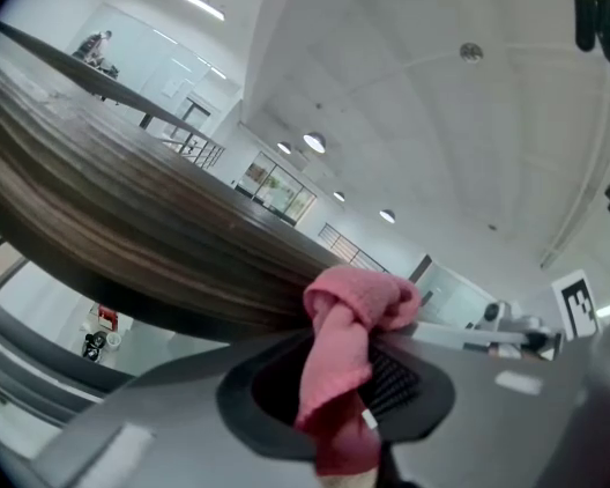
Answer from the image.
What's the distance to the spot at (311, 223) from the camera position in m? about 8.89 m
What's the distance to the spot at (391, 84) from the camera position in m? about 2.12 m
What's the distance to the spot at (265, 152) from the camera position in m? about 6.63 m
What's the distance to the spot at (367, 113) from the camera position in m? about 3.19 m
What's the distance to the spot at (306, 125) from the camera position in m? about 5.21 m
